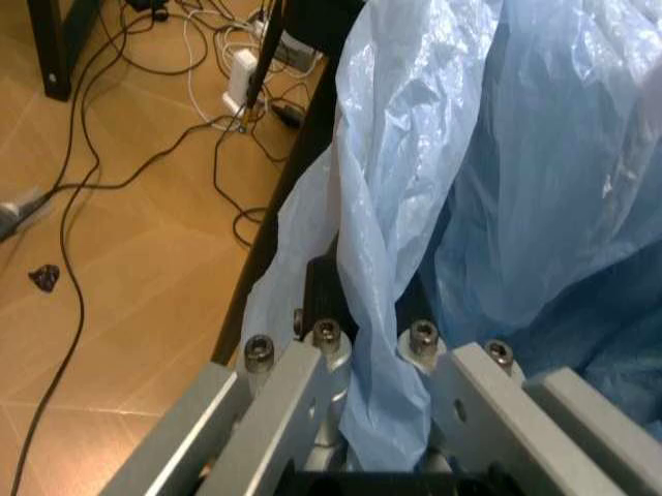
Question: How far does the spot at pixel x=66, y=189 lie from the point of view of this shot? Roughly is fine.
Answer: Close to 87 centimeters.

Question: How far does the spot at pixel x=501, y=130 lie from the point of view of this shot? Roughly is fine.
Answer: Close to 14 centimeters.

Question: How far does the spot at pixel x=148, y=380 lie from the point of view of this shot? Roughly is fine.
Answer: Close to 76 centimeters.

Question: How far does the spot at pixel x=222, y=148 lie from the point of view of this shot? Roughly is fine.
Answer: Close to 116 centimeters.

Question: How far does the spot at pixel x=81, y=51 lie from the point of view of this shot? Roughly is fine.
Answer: Close to 108 centimeters.

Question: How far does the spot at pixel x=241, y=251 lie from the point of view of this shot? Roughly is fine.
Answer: Close to 101 centimeters.

